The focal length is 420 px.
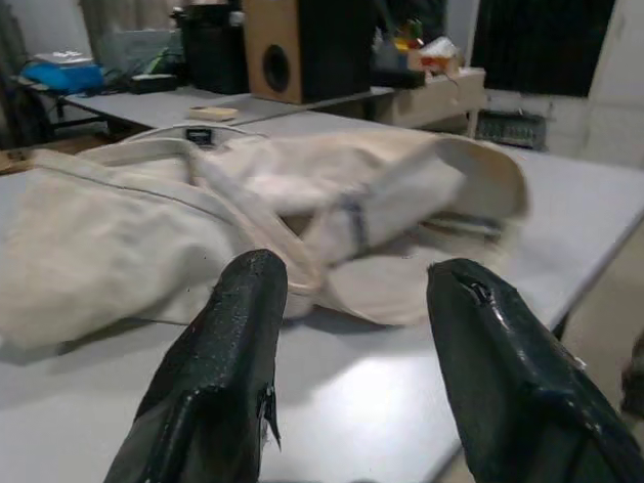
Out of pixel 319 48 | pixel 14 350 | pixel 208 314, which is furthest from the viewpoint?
pixel 319 48

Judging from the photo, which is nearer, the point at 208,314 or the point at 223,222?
the point at 208,314

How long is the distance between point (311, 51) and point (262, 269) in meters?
0.942

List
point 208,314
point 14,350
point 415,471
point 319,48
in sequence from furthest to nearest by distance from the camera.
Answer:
point 319,48 > point 14,350 > point 415,471 > point 208,314

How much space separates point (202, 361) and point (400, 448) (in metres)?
0.173

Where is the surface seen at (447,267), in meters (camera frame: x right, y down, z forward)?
(0.027, 0.006, 0.088)

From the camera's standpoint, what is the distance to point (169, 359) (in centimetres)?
6.4

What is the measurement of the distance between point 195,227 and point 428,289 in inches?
7.02

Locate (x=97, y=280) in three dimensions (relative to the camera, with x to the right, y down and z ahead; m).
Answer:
(-0.126, 0.022, 0.233)

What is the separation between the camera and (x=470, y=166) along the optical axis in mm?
313

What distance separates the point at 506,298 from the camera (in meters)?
0.073

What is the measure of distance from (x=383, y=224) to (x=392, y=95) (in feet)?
3.163

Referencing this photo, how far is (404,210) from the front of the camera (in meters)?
0.307

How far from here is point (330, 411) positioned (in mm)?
220

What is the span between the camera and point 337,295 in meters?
0.261

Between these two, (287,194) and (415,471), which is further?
(287,194)

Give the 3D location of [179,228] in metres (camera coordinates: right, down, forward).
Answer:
(-0.084, -0.008, 0.245)

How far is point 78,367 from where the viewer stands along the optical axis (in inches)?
9.79

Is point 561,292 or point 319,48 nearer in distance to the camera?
point 561,292

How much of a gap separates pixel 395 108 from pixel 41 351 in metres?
1.109

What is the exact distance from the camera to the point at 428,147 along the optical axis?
0.975 feet

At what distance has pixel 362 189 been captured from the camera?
0.285 meters

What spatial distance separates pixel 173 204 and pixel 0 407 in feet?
0.475
